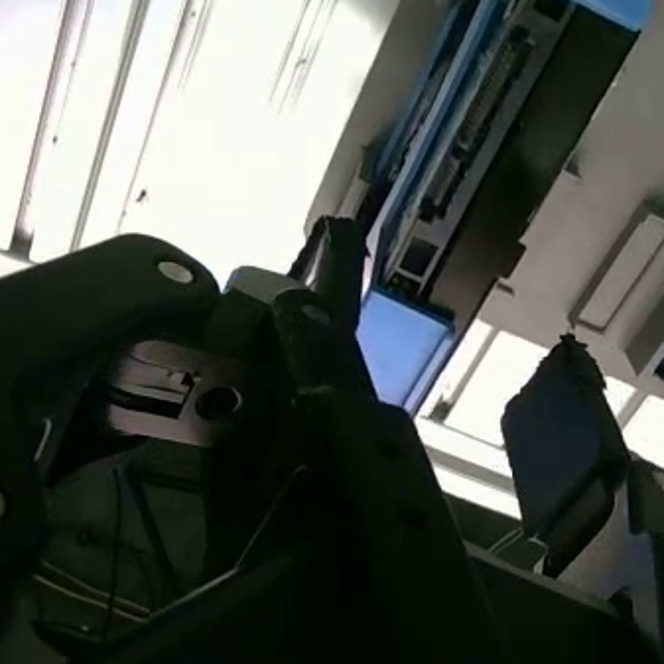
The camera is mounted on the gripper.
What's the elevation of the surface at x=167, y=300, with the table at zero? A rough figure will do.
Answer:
9 inches
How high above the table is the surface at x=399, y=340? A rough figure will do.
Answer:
6 inches
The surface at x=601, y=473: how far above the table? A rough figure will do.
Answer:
8 inches
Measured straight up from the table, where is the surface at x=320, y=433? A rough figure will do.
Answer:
9 inches
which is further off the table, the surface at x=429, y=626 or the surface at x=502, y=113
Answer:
the surface at x=429, y=626
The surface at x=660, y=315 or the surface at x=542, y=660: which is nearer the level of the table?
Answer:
the surface at x=660, y=315
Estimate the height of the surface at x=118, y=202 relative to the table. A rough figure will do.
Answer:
0 inches
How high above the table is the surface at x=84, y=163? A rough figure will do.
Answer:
0 inches
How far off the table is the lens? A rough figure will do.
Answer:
12 inches
